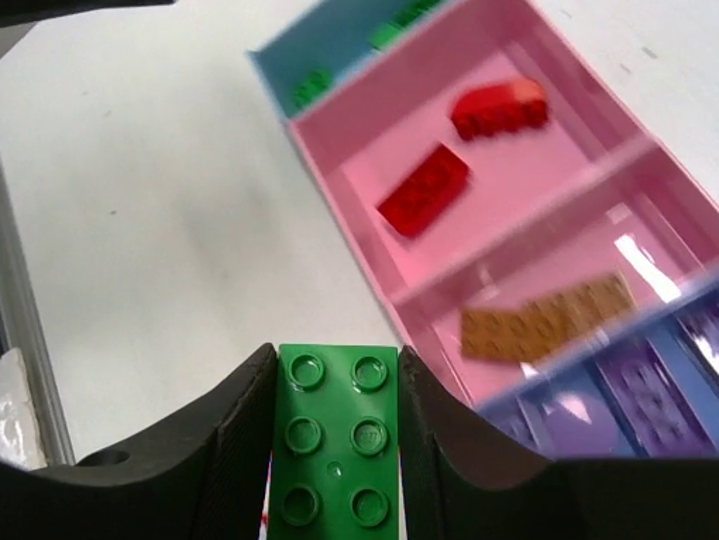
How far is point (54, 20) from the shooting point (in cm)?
66.3

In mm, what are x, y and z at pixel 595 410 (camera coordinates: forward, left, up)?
(291, -127, -76)

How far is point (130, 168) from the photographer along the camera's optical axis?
542 millimetres

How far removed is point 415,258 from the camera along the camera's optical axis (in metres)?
0.393

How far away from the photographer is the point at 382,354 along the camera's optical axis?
14.4 centimetres

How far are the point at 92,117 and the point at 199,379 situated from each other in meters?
0.326

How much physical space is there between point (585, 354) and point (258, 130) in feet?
1.103

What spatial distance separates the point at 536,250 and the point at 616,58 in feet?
0.491

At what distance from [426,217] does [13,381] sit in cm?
42.7

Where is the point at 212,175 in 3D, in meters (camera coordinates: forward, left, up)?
(0.496, 0.131, 0.084)

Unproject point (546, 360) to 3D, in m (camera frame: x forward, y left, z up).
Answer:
(0.326, -0.111, -0.054)

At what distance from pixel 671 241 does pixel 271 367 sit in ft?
0.949

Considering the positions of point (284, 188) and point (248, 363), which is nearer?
point (248, 363)

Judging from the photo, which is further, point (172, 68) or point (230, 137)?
point (172, 68)

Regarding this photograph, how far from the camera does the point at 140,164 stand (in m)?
0.538

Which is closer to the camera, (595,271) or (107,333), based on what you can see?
(595,271)

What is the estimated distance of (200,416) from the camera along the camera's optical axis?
0.308ft

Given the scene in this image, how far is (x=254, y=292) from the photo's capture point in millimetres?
444

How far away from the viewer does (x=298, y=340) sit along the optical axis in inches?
16.38

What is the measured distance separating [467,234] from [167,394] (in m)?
0.275

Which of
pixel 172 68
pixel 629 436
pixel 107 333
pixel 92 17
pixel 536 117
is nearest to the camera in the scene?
pixel 629 436

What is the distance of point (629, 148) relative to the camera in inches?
11.31

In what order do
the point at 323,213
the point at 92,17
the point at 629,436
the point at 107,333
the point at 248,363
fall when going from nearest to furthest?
the point at 248,363
the point at 629,436
the point at 323,213
the point at 107,333
the point at 92,17
